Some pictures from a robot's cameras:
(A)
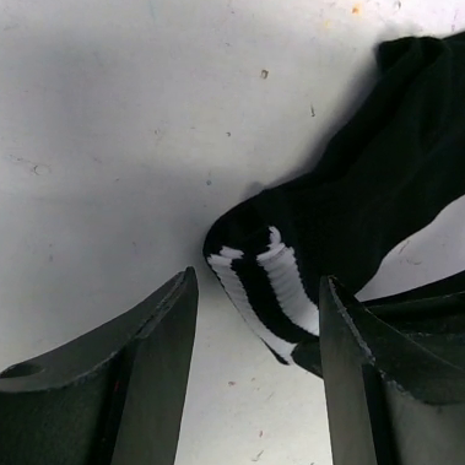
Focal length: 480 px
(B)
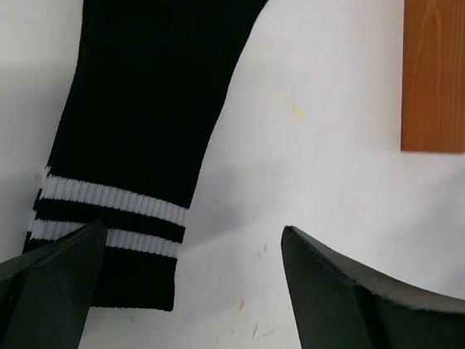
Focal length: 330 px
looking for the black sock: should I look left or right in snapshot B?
left
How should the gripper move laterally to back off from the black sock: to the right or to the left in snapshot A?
left
